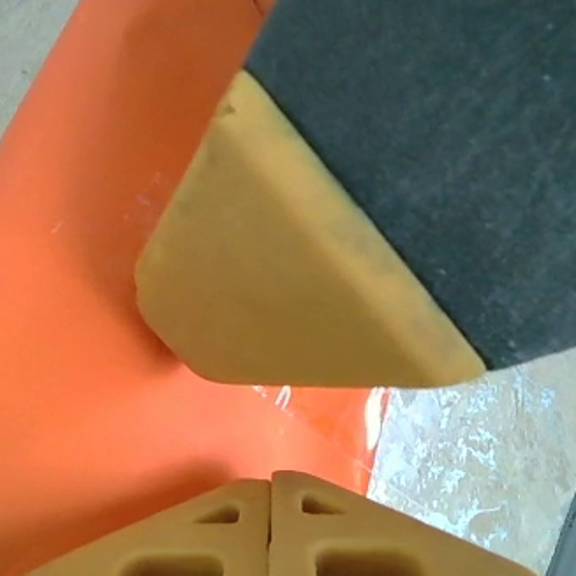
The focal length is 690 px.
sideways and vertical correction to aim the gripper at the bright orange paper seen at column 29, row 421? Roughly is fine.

It needs 3cm left and 2cm up.

